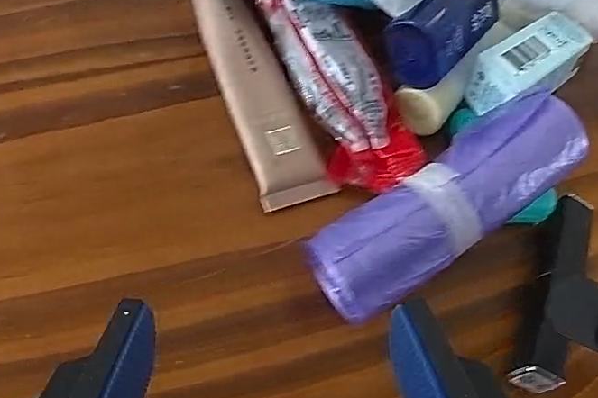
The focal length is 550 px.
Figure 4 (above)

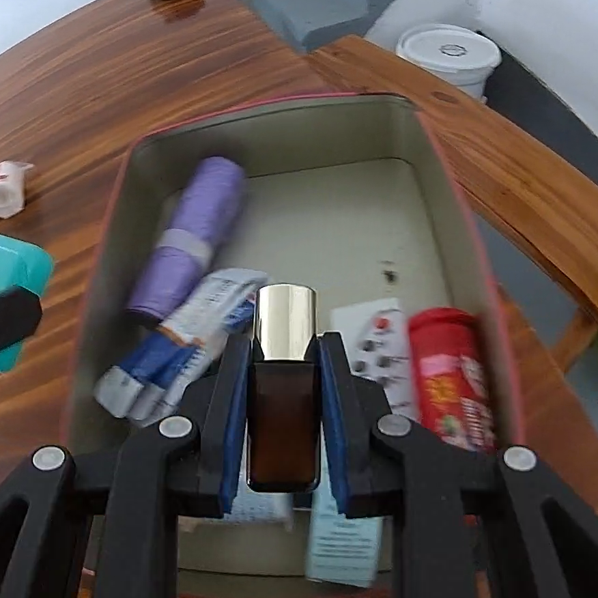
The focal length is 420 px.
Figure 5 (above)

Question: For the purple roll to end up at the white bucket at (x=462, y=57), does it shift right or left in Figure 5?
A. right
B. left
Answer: A.

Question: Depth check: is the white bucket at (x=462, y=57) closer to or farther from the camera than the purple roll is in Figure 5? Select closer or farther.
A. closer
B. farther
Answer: B.

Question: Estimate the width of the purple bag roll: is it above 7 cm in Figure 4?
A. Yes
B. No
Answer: B.

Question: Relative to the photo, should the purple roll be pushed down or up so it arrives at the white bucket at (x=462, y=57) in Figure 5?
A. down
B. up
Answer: B.

